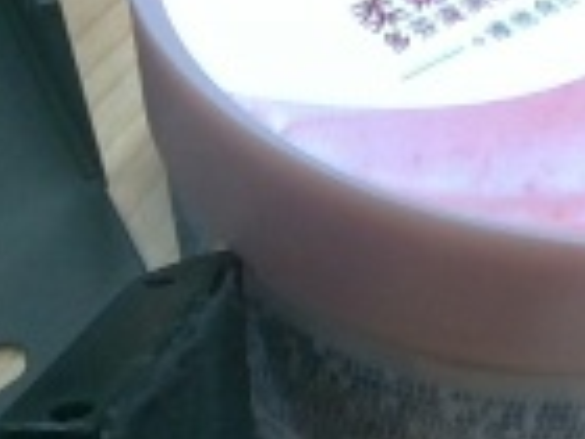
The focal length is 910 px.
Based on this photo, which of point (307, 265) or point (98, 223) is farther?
point (98, 223)

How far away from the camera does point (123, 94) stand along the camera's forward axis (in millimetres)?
194

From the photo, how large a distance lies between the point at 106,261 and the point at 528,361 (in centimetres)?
9.1

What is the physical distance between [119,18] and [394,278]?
0.461ft

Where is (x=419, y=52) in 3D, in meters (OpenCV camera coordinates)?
(0.013, -0.017, 0.094)

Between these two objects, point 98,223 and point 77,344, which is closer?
point 77,344

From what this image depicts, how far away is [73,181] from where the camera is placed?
0.175 metres

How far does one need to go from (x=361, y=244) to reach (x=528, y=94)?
0.074 ft

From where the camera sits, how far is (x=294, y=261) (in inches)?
3.42

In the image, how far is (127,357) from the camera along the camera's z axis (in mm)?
78

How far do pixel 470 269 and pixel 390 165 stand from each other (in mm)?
12

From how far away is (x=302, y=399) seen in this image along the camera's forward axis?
0.113m

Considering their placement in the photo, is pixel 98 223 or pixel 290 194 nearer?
pixel 290 194

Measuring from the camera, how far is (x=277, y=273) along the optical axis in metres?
0.085

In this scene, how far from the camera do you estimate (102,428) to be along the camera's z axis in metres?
0.068

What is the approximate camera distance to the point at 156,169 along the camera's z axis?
0.179 meters

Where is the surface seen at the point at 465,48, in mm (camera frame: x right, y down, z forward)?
(18, -18, 94)

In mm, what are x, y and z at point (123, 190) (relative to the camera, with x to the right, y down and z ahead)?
(-30, -5, 176)

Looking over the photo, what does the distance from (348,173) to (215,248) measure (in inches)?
0.68

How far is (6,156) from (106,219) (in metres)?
0.025

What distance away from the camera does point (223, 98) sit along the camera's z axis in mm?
92
